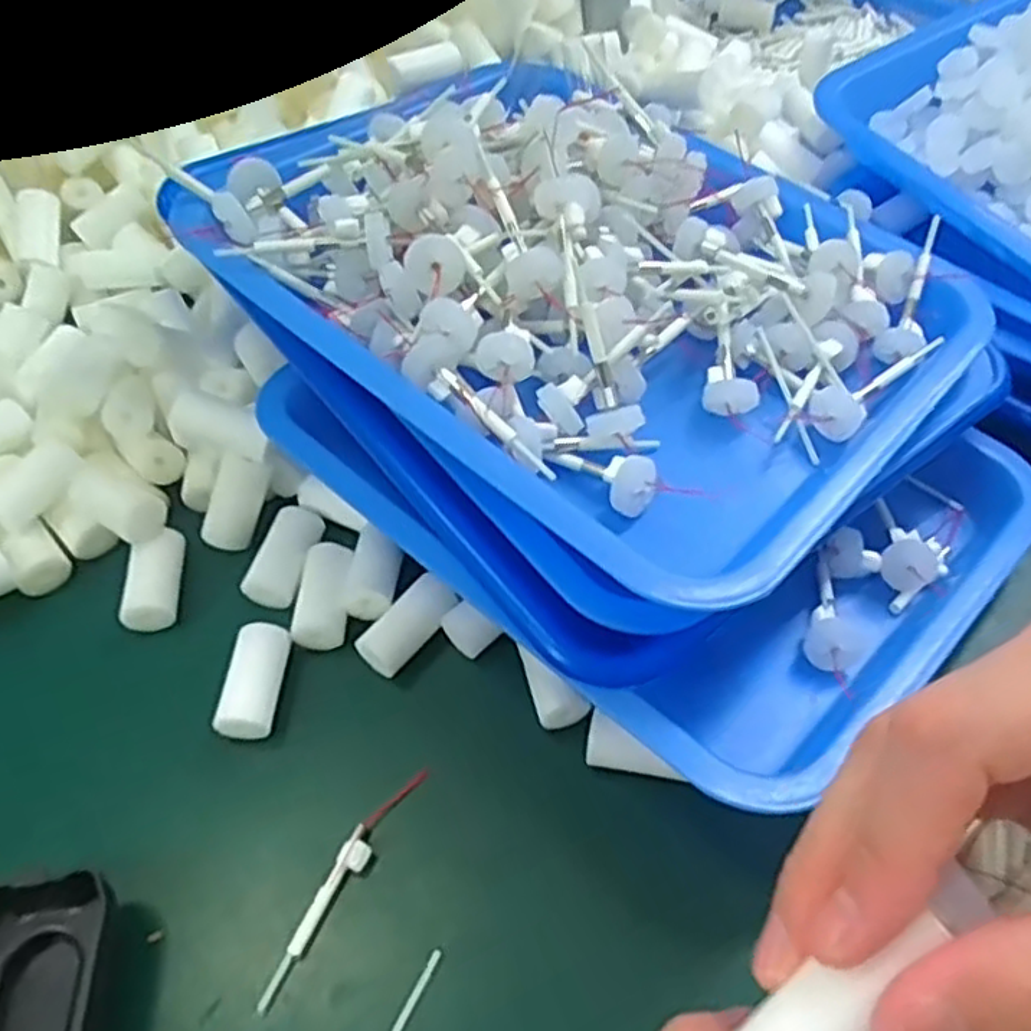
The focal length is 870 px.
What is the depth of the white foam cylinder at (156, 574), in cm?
36.4
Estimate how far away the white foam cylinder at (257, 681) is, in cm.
33.5
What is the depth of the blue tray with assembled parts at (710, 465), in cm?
34.9
